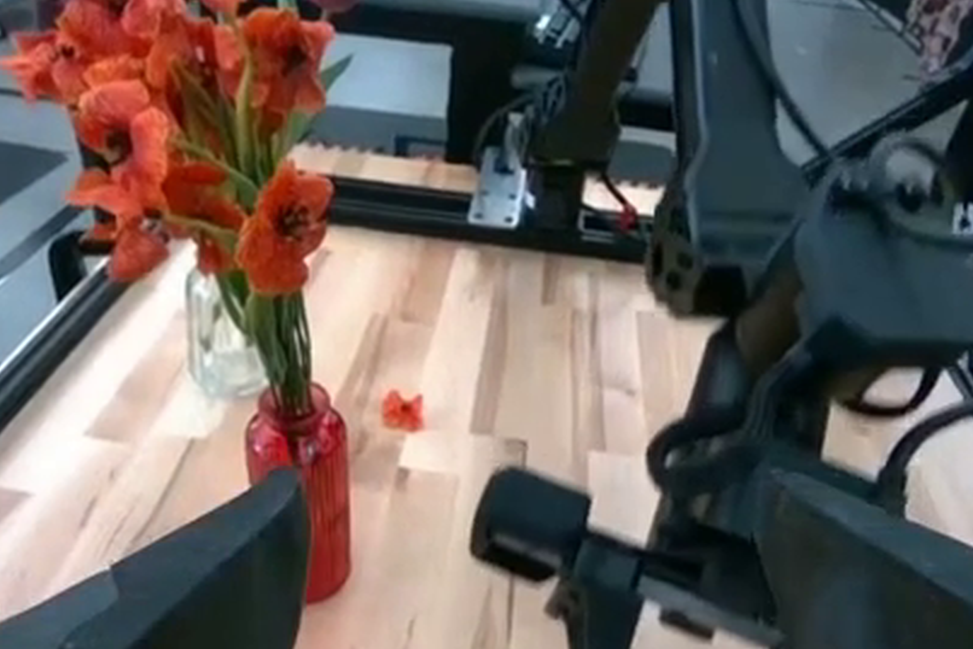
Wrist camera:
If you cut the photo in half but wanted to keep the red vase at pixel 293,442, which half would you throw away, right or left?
right

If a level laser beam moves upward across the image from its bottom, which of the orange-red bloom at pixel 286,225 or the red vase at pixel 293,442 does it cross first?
the red vase

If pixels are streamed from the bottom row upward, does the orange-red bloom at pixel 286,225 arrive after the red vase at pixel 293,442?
yes

